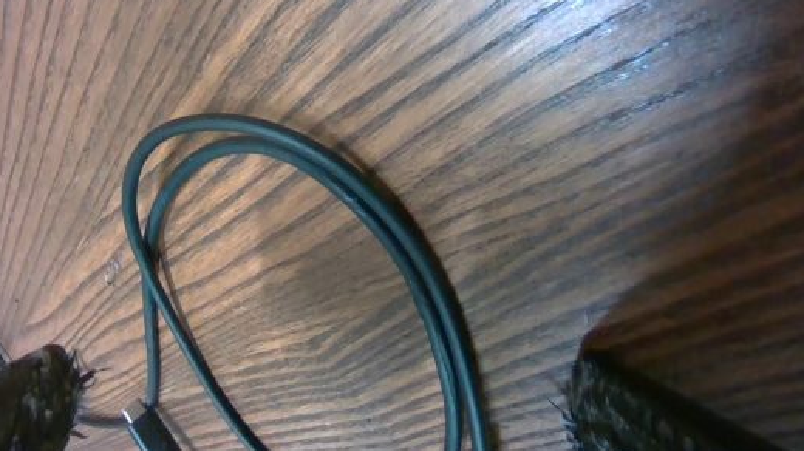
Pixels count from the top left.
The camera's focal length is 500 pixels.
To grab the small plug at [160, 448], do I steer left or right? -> left
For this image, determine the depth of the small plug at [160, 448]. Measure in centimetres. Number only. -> 21.3
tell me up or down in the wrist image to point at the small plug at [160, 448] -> down
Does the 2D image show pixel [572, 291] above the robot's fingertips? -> yes
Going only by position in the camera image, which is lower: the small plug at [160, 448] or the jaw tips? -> the small plug at [160, 448]
